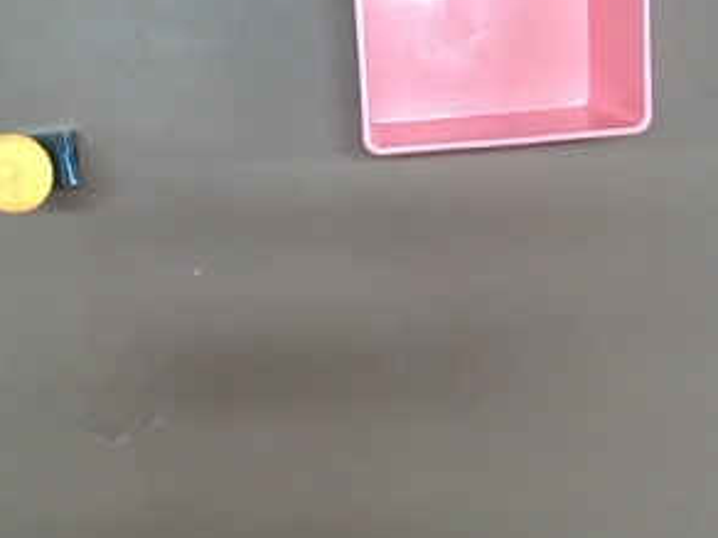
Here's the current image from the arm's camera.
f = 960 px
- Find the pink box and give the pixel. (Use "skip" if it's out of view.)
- column 502, row 30
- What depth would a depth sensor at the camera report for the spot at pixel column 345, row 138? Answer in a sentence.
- The distance from the camera to the spot at pixel column 345, row 138 comes out to 0.542 m.
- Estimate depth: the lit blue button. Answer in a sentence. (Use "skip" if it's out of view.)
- skip
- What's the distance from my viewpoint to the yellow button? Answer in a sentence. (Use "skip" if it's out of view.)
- From the lens, the yellow button is about 0.454 m away.
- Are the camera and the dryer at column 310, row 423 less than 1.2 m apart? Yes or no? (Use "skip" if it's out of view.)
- skip
